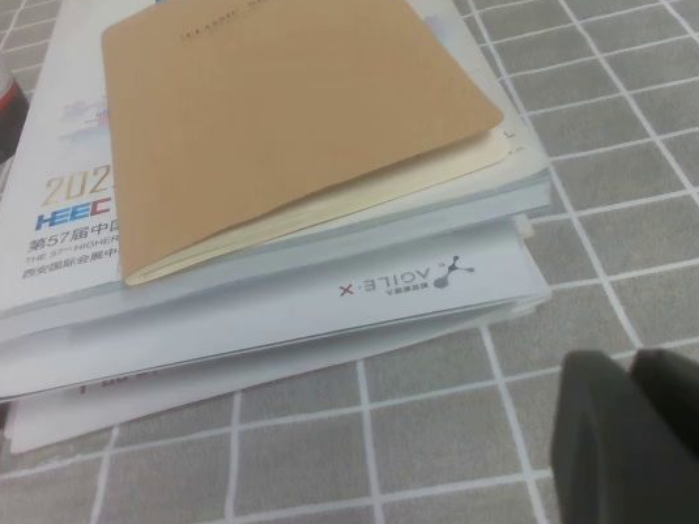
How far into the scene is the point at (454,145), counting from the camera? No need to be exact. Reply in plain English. Depth: 28 cm.
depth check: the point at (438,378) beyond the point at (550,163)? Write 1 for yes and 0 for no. 0
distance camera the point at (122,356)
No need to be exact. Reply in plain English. It's roughly 29 cm from the lens.
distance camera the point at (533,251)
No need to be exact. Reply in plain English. About 32 cm from the camera.
